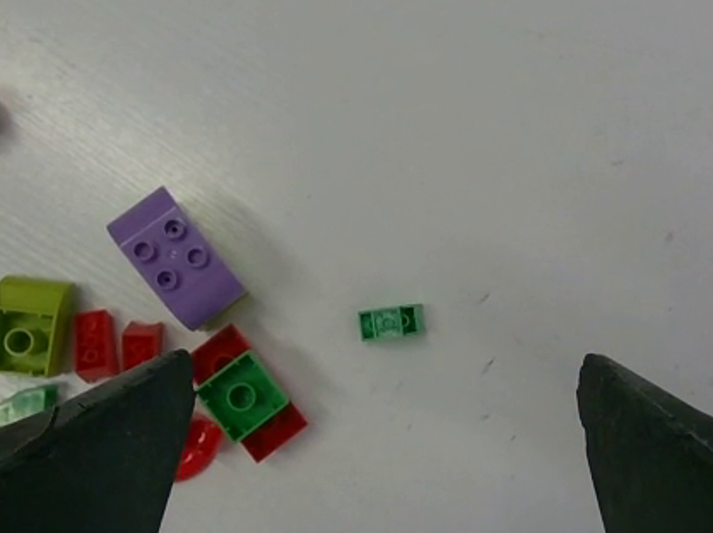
### To centre the small green brick @ <243, 398> by trimming the frame, which side should I trim, right or left?
A: left
B: right
B: right

### Which side, right or left, should the arm veer to avoid clipping the purple brick @ <163, 245>?
A: right
B: left
A: right

### Pushing it away from the image centre, which direction does the small green brick @ <243, 398> go: left or right?
A: right
B: left
B: left

